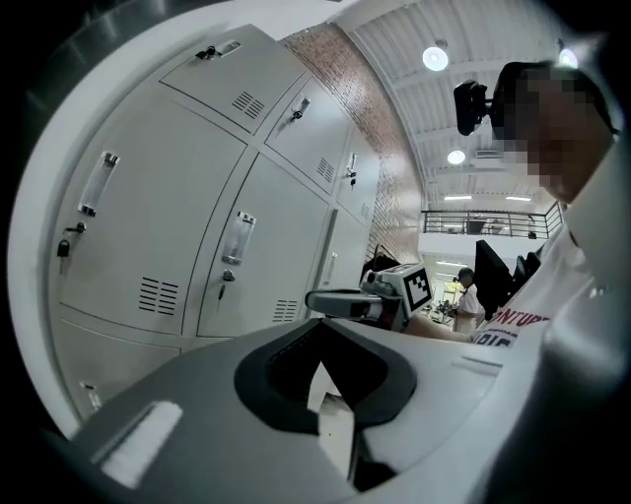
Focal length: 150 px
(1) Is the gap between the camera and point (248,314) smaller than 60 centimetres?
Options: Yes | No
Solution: Yes
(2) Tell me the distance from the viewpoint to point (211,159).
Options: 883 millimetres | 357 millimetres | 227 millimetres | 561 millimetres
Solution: 227 millimetres
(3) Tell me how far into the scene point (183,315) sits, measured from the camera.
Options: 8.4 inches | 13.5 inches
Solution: 8.4 inches
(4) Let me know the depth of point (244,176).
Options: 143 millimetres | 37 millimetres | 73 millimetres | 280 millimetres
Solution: 280 millimetres
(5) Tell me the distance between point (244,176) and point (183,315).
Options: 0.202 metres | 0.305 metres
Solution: 0.305 metres
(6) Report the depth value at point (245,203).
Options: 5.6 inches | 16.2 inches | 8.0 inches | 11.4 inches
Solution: 11.4 inches
